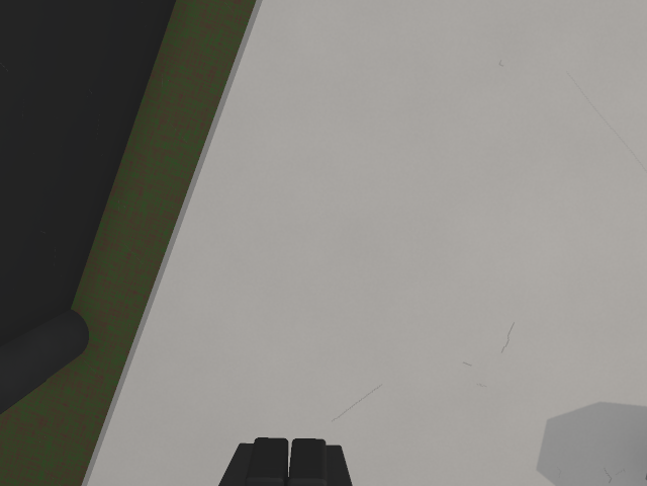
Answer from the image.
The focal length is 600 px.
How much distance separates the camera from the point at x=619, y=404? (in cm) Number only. 16.8
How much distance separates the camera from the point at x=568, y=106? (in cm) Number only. 15.7
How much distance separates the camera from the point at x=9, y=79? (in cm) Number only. 56.1
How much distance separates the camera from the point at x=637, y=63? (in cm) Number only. 15.5
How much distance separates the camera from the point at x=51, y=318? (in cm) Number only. 89.2
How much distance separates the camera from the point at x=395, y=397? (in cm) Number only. 16.9
